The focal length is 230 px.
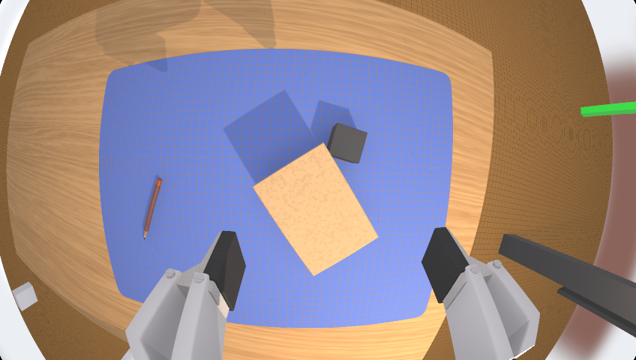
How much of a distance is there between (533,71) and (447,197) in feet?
5.59

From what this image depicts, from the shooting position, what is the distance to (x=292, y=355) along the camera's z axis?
0.32m

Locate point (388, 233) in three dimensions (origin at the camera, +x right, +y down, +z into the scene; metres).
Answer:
(0.101, 0.077, 0.308)

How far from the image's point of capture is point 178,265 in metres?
0.29

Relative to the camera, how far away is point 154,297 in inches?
2.51

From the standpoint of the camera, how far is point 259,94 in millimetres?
277

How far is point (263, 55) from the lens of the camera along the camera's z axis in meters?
0.27

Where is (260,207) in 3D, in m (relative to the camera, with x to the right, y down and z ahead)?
(-0.076, 0.036, 0.290)

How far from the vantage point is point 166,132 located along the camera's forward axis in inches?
10.61

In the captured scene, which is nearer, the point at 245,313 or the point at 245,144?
the point at 245,144

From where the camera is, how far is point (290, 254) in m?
0.30

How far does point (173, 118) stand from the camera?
0.882ft

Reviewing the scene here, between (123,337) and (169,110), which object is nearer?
(169,110)

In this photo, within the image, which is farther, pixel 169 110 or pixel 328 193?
pixel 169 110

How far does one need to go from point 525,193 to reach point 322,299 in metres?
1.51

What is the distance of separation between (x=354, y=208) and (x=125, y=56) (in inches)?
17.35

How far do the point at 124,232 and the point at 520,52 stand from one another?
82.49 inches

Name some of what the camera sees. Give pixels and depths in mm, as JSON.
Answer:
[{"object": "cube", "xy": [346, 143], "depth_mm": 254}, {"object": "box", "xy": [316, 209], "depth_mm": 220}, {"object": "pen", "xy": [152, 206], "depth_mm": 270}]
